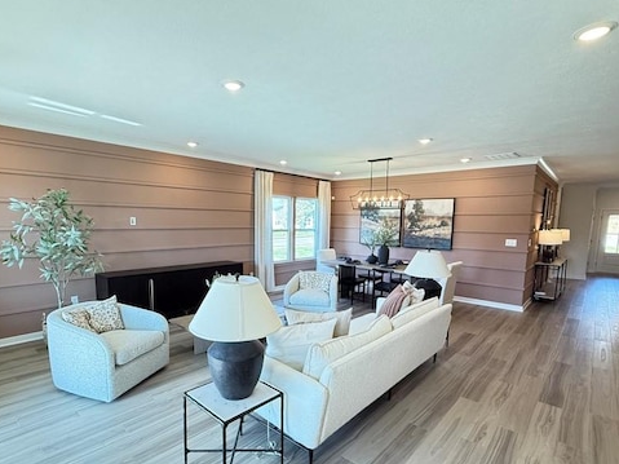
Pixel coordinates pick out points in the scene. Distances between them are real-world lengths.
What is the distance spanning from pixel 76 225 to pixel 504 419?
4699mm

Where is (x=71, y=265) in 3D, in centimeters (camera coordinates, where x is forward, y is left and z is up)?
(361, 269, -40)

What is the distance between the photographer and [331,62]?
95.8 inches

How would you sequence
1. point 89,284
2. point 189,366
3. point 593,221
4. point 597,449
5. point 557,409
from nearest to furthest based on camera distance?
point 597,449
point 557,409
point 189,366
point 89,284
point 593,221

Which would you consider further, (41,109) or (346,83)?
(41,109)

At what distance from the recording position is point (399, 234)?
24.3 ft

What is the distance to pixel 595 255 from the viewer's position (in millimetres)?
10660

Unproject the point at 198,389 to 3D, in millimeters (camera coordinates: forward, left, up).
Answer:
(2034, 725, -1034)

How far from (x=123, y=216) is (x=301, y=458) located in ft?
13.7

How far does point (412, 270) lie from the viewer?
163 inches

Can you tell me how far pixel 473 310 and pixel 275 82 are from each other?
207 inches

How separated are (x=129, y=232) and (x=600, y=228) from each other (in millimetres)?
13064

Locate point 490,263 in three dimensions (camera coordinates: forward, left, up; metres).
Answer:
(6.24, -3.38, -0.62)

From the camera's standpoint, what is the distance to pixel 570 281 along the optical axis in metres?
9.13

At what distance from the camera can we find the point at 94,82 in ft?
9.22

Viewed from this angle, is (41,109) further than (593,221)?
No

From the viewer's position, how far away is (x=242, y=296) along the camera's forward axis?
189 cm

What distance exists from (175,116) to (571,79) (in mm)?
3651

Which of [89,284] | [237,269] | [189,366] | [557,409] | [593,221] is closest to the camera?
[557,409]

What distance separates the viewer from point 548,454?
2.20 m

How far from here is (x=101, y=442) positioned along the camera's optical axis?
85.2 inches

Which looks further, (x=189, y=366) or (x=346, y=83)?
(x=189, y=366)

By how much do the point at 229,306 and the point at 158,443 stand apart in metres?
1.27
